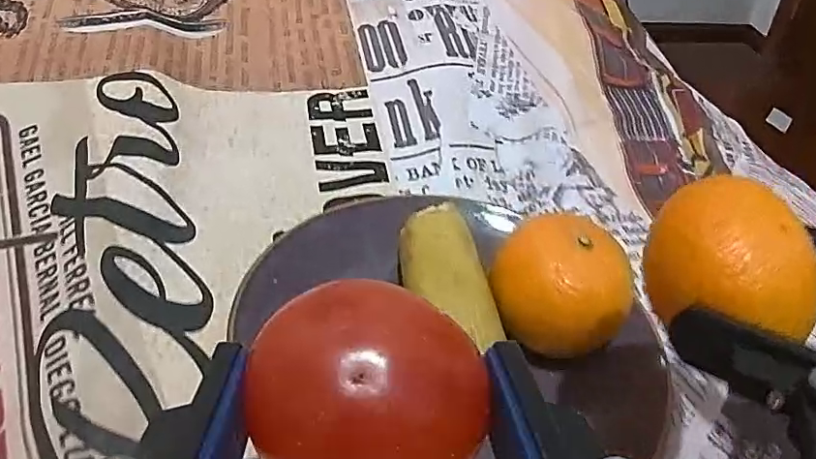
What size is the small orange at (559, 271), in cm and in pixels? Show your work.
True size ~ 6.6 cm
Endpoints: (538, 214), (589, 353)
Apparent size = sqrt((589 - 538)**2 + (353 - 214)**2) = 148 px
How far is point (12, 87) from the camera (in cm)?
34.1
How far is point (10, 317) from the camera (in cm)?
25.1
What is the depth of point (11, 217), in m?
0.290
